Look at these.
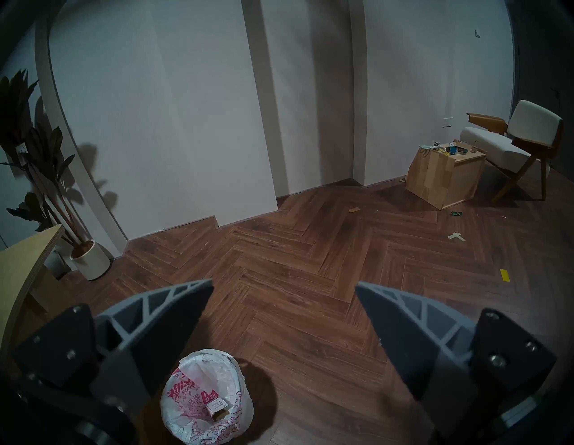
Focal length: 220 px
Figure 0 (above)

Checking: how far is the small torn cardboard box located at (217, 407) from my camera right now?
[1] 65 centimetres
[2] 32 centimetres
[1]

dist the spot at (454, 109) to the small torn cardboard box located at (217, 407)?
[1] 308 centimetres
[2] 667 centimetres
[1]

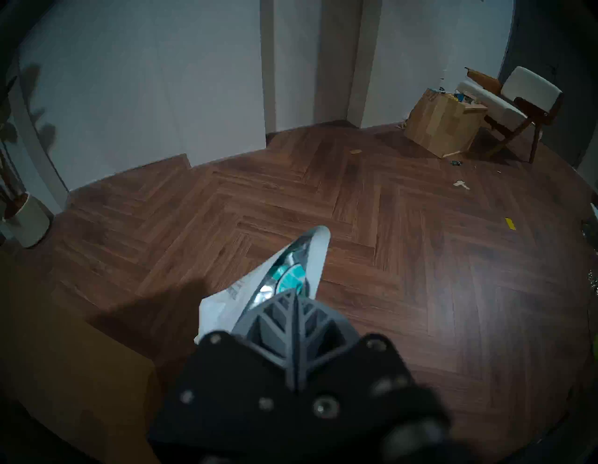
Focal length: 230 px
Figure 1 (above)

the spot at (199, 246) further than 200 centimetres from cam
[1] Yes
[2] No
[2]

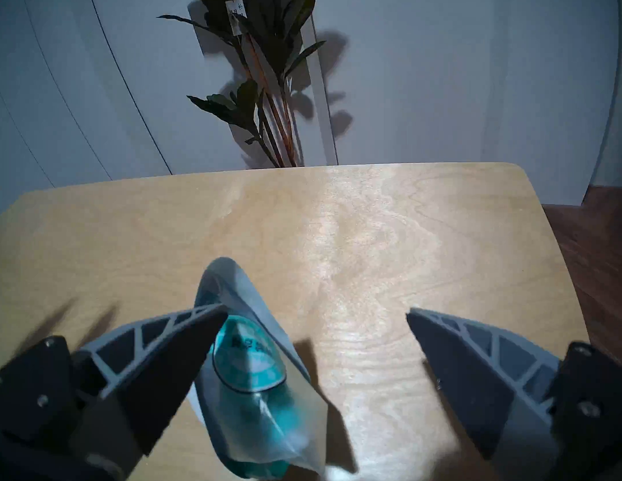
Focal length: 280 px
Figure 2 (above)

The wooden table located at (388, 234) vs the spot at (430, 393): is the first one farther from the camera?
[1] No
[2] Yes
[2]

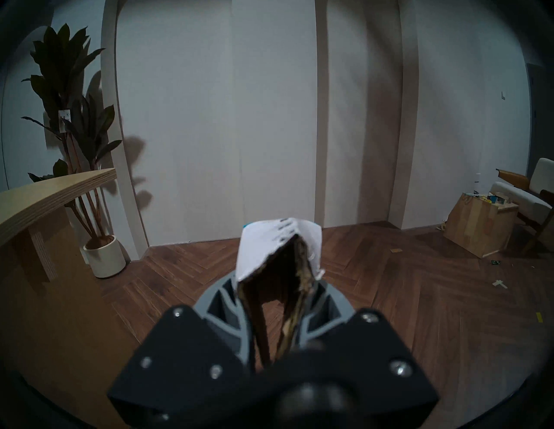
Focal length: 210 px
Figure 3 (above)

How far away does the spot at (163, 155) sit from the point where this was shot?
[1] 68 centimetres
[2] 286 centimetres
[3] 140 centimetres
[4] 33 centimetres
[3]

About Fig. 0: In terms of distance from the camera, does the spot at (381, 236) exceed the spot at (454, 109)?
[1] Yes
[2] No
[2]

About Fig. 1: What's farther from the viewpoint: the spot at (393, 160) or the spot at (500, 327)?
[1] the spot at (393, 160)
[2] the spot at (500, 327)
[1]

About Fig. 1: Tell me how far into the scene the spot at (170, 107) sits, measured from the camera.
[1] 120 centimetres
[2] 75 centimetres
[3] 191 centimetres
[1]

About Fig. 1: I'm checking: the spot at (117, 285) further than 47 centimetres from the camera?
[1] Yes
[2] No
[1]

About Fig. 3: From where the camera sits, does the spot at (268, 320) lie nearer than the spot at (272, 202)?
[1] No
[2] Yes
[2]

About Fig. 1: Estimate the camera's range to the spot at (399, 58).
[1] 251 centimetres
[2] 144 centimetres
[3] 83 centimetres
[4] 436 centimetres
[2]

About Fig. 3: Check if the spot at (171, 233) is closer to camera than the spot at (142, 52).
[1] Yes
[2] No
[2]

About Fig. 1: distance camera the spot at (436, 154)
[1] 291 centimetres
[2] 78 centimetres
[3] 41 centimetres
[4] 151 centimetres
[4]

